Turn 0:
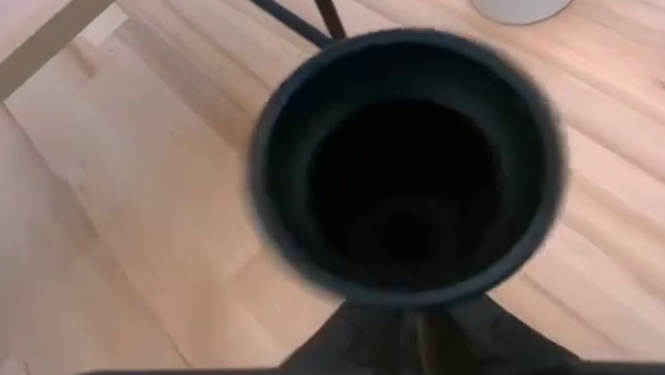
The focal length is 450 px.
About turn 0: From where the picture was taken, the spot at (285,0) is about 367 millimetres away.
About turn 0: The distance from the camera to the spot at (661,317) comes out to 202 millimetres.
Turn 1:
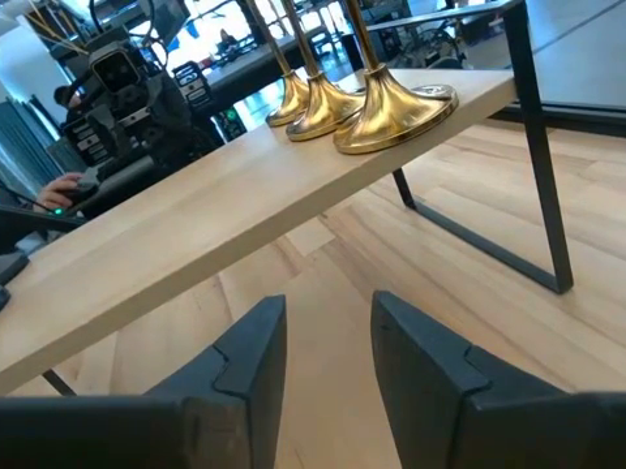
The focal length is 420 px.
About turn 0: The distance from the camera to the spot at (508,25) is 293 millimetres.
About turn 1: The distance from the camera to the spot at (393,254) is 385 millimetres.
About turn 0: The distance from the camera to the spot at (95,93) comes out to 394 millimetres.
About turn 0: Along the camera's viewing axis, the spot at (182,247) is 305 millimetres out.
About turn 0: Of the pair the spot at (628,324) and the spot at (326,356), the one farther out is the spot at (628,324).
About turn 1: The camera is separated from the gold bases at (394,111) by 207 millimetres.
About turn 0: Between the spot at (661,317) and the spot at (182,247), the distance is 278 millimetres.
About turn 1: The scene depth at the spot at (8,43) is 4482 millimetres.
